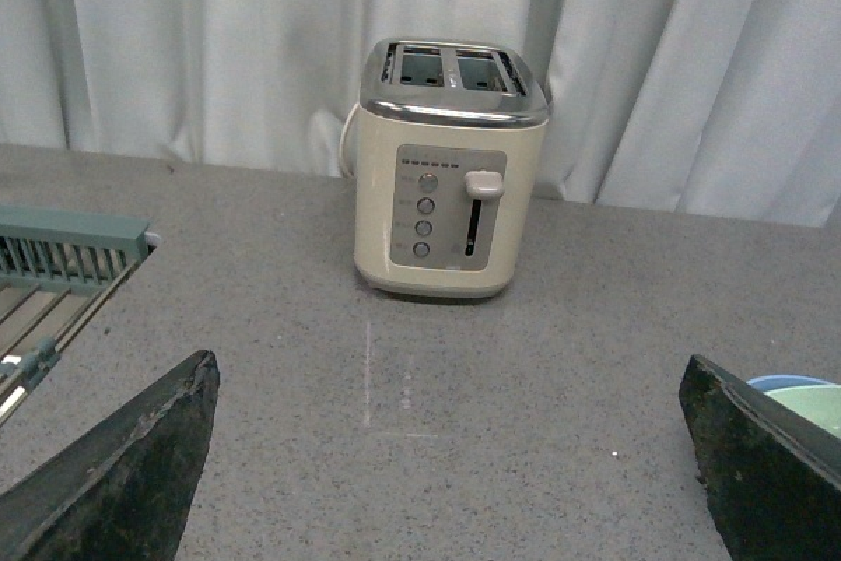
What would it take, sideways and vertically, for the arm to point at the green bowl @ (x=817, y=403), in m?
Getting the TCP in line with the green bowl @ (x=817, y=403) takes 0.271 metres right and 0.193 metres down.
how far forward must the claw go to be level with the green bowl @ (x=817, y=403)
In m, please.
Ignoring sideways offset, the green bowl @ (x=817, y=403) is ahead of the fingertips along the tool axis by 0.192 metres.
